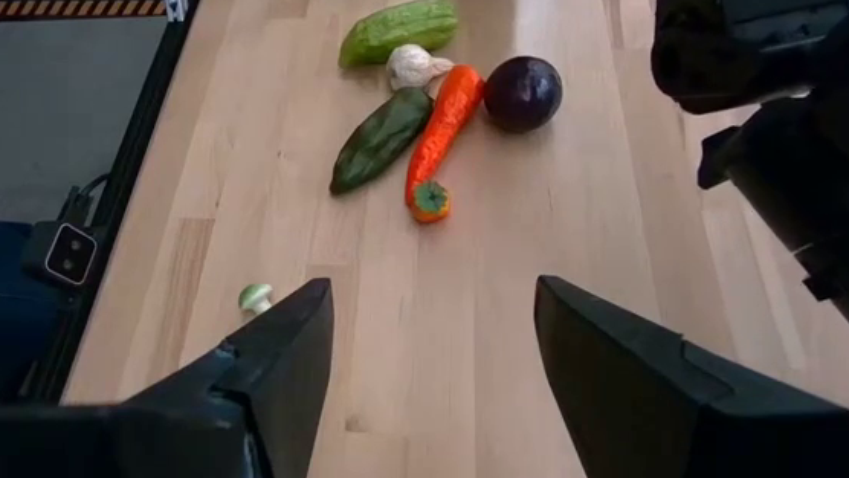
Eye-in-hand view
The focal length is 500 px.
<question>Toward which side of the frame must the small green toy mushroom be moved to get to the eggplant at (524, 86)? Select left or right.
[A] left [B] right</question>
<answer>[B]</answer>
<question>On the screen, to get to the eggplant, which vertical direction does the small green toy mushroom need to take?
[A] down [B] up</question>
<answer>[B]</answer>
<question>After a forward step of 60 centimeters, would the gripper's fingertips sit beyond the small green toy mushroom?
[A] No [B] Yes</question>
<answer>[B]</answer>
